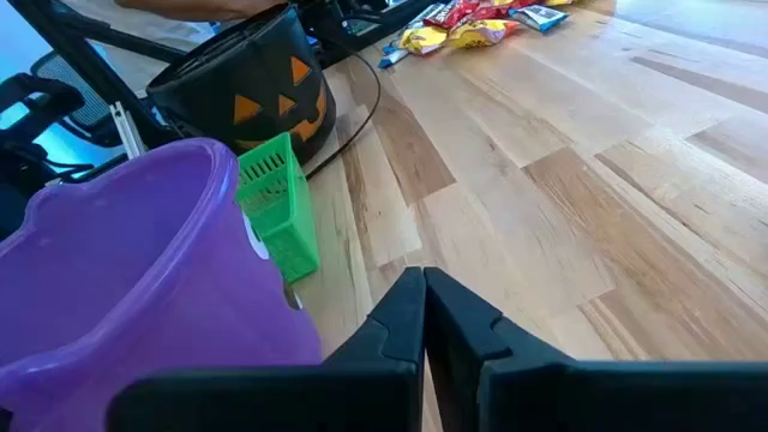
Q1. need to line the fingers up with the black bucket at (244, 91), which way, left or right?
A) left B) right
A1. A) left

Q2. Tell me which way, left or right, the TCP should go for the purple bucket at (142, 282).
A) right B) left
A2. B) left

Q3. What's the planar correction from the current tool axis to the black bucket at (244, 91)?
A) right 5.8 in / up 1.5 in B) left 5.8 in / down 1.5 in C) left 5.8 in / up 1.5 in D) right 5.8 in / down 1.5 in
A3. C) left 5.8 in / up 1.5 in

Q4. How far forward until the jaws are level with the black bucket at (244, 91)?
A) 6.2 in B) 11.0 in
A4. B) 11.0 in

